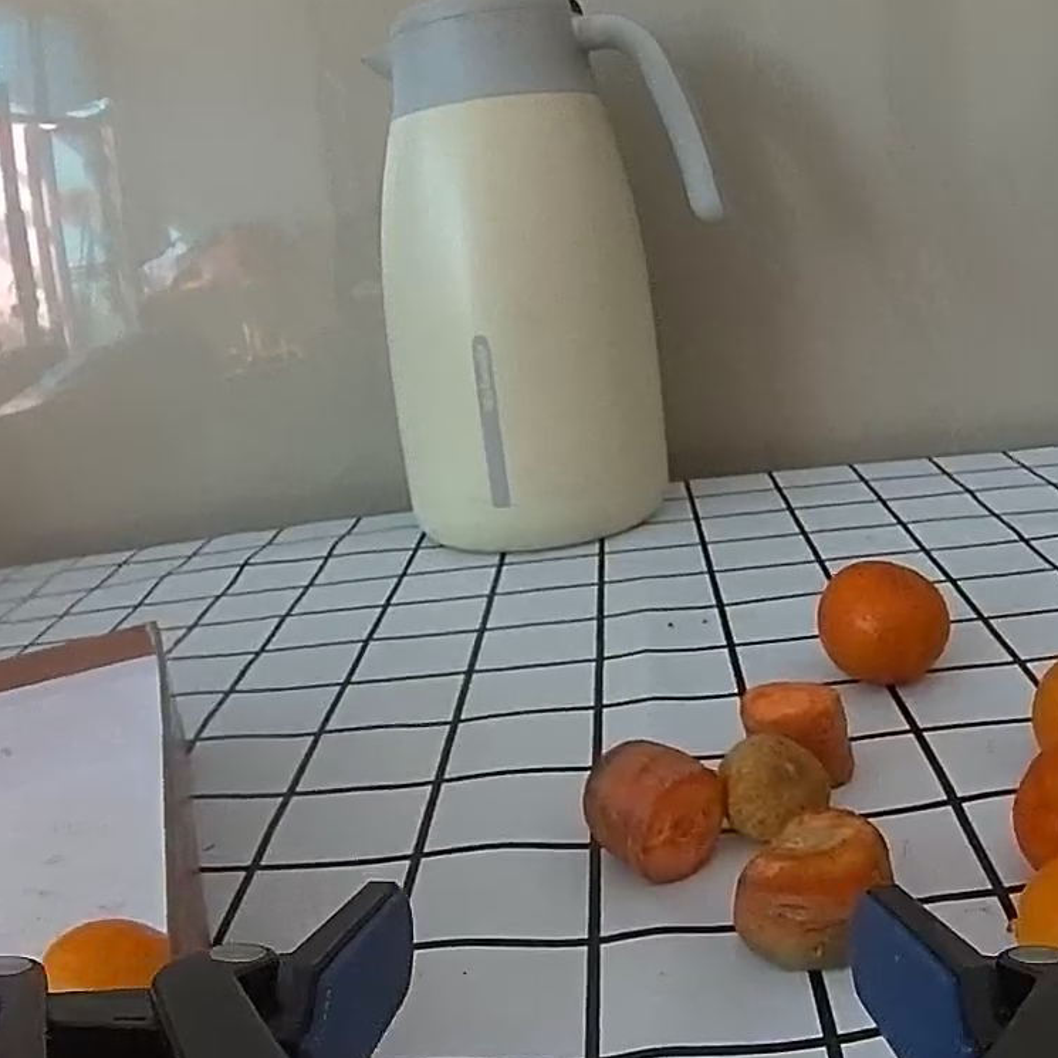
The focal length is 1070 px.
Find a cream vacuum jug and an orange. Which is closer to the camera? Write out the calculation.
Cream vacuum jug: at (510, 240), depth ≈ 45.2 cm
Orange: at (882, 619), depth ≈ 32.0 cm
Depths: 32.0 < 45.2
Closer: orange
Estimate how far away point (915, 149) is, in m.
0.56
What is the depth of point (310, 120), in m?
0.55
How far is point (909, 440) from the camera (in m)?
0.62
